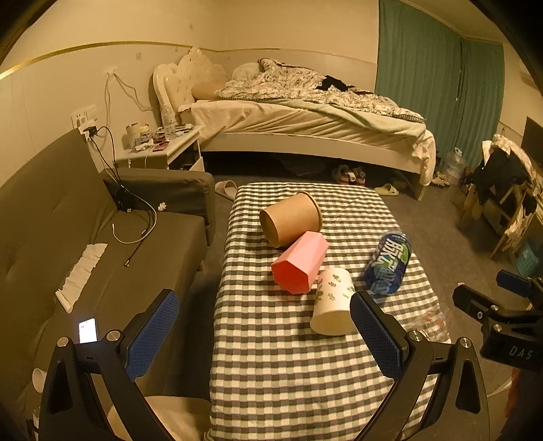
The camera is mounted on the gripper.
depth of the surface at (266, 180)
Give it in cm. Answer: 155.4 cm
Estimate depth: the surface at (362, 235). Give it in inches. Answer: 15.9 in
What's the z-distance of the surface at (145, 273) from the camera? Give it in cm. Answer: 57.0 cm
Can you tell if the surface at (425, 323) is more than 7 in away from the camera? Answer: yes
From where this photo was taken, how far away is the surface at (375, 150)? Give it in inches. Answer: 48.1 in
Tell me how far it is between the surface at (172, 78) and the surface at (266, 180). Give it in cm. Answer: 108.6 cm
